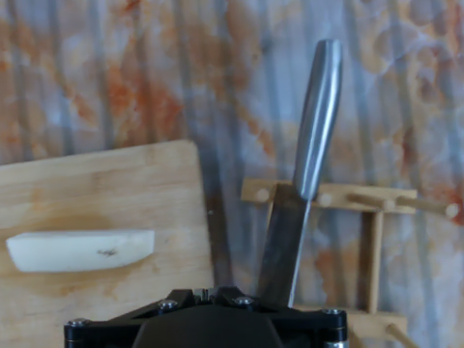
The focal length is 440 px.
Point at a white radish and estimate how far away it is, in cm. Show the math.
Location: (67, 250)
Edge pixels: (10, 252), (153, 250)
Apparent size = √((153 - 10)² + (252 - 250)²) = 143 px
True size ≈ 11.9 cm
Distance = focal length · true size / apparent size = 440 · 11.9 / 143 = 36.6 cm
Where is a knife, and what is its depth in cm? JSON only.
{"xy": [295, 194], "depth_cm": 33.2}
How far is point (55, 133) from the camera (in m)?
0.423
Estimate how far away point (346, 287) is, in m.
0.411
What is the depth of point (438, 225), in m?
0.408
